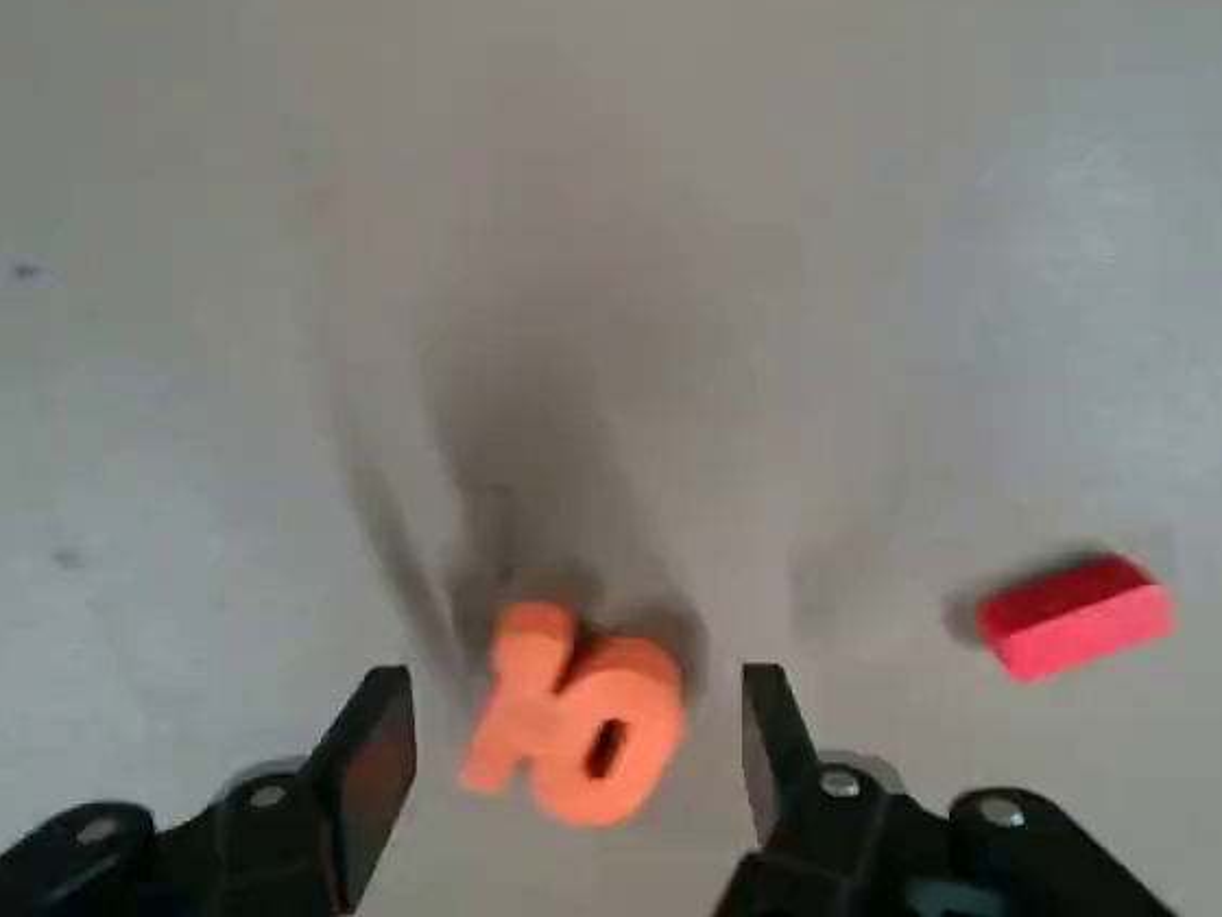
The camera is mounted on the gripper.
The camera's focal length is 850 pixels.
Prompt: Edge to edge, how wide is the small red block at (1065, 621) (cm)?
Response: 1.7 centimeters

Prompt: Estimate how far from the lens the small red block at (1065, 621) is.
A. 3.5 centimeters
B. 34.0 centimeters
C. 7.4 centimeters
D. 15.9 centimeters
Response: D.

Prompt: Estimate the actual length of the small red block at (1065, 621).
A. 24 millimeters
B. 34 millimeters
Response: B.

